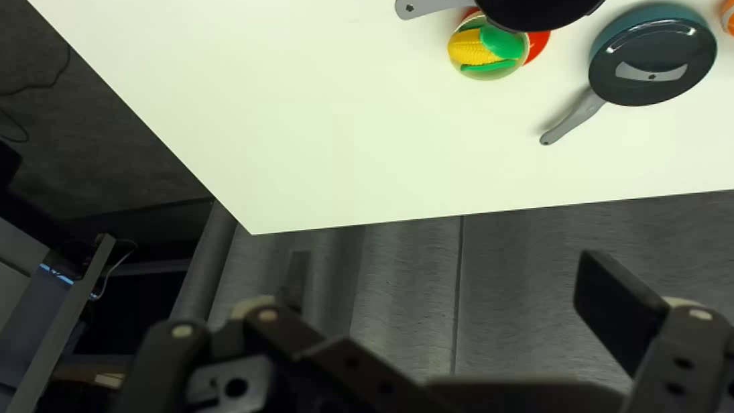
Which is closer to the camera if you compare the surface at column 334, row 288 and the surface at column 274, row 216?
The surface at column 274, row 216 is closest.
So how far away from us is the surface at column 354, row 279 in this picture? No need to be exact.
The camera is 124 cm from the surface at column 354, row 279.
The surface at column 94, row 293 is how far from the camera? No need to be exact.
The depth is 291 cm.
